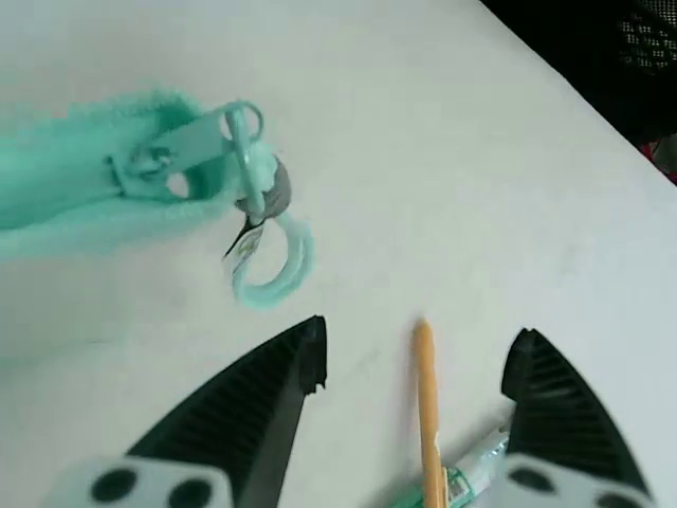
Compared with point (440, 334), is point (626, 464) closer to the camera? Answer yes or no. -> Yes
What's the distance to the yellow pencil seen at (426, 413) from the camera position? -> About 0.28 metres
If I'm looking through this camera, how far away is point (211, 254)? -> About 0.28 metres
